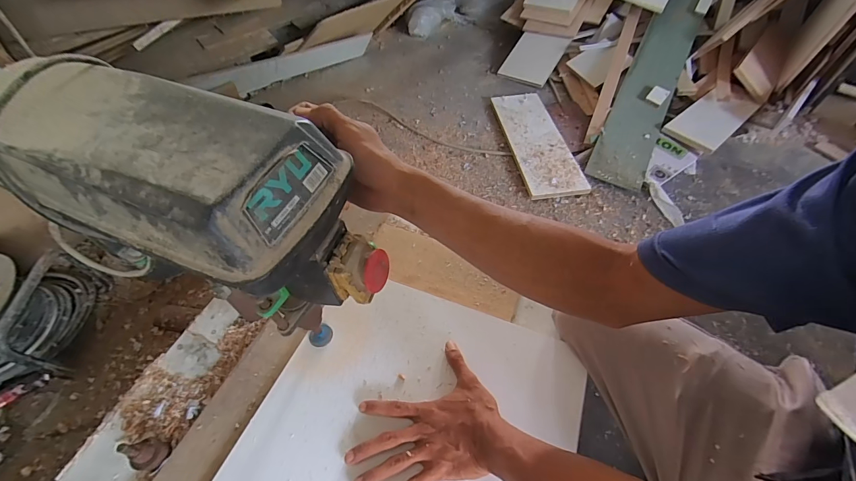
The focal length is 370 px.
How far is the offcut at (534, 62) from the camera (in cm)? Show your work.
Edge pixels: (497, 73), (571, 40)
Actual size ≈ 30.9 cm
Size in pixels = √((571 − 497)² + (73 − 40)²) = 81 px
Depth = focal length × actual size ÷ size in pixels = 370 × 30.9 ÷ 81 = 141.1 cm
